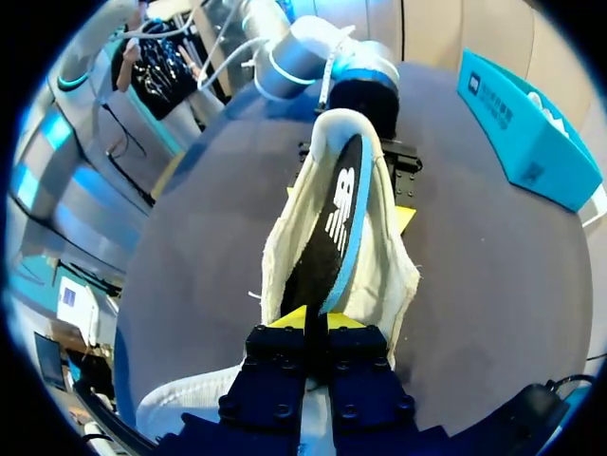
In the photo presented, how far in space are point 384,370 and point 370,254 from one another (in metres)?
0.075

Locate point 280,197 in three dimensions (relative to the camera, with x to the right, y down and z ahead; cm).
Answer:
(-4.7, -4.7, 25.0)

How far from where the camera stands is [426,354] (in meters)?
0.144

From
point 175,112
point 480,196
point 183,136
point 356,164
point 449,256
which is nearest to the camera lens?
point 356,164

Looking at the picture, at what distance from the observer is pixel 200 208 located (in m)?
0.268

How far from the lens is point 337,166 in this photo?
0.428 ft

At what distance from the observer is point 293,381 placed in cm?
5.8

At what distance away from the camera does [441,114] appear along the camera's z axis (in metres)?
0.294

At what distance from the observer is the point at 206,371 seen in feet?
0.530

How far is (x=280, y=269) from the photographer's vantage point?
0.388 feet

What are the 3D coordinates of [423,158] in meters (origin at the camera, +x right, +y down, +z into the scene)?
(0.154, -0.109, 0.246)

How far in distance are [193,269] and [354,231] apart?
222mm

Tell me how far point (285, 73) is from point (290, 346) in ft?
1.143

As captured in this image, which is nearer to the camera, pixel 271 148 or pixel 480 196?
pixel 480 196

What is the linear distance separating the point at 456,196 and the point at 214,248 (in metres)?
0.321

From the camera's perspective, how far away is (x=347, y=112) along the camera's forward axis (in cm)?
11.4

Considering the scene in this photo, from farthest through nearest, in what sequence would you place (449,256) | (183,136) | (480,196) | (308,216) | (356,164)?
(183,136), (480,196), (449,256), (308,216), (356,164)

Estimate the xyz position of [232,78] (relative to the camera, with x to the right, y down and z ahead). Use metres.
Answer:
(-1.074, -1.975, 1.802)

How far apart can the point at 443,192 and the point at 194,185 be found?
0.387 m

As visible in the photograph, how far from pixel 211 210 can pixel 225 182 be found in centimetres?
5.1

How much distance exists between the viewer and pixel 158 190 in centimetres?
160.2

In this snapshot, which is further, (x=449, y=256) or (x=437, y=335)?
(x=449, y=256)

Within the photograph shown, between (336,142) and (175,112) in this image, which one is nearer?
(336,142)
